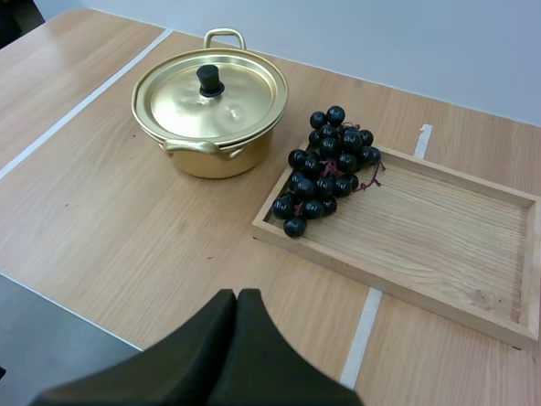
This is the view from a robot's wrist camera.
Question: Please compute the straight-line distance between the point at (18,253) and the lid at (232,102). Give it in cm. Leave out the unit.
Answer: 26.7

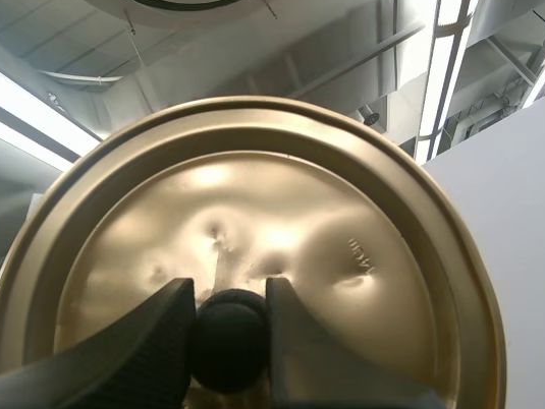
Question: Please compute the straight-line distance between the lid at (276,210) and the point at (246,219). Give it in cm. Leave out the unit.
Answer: 1.1

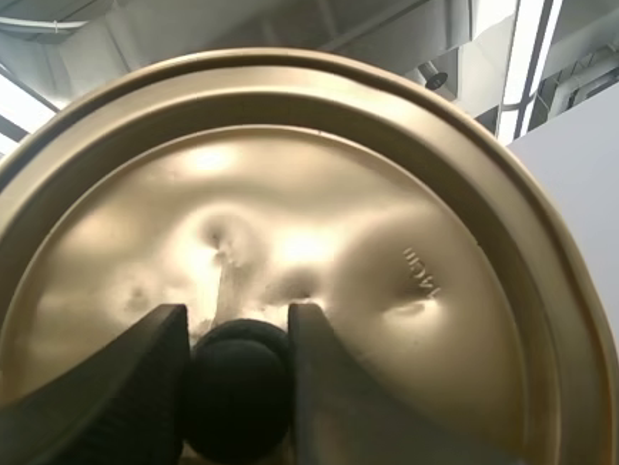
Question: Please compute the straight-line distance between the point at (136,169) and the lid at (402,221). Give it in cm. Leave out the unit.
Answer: 7.1

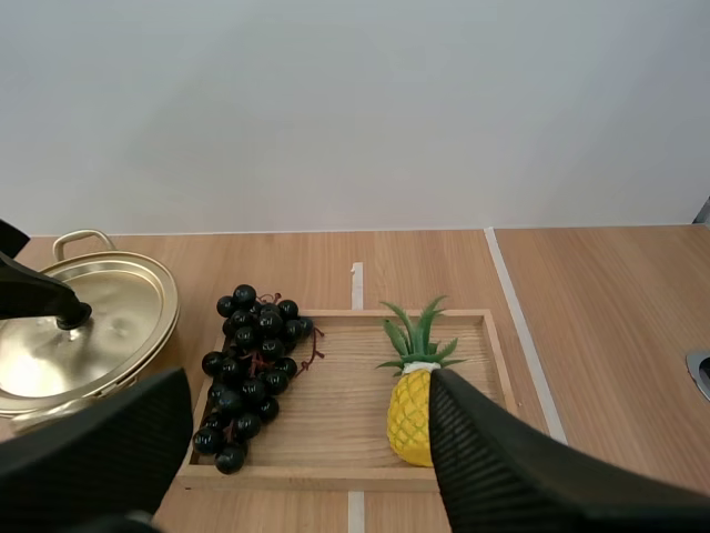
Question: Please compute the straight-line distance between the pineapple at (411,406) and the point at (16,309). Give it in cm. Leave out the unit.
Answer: 27.1

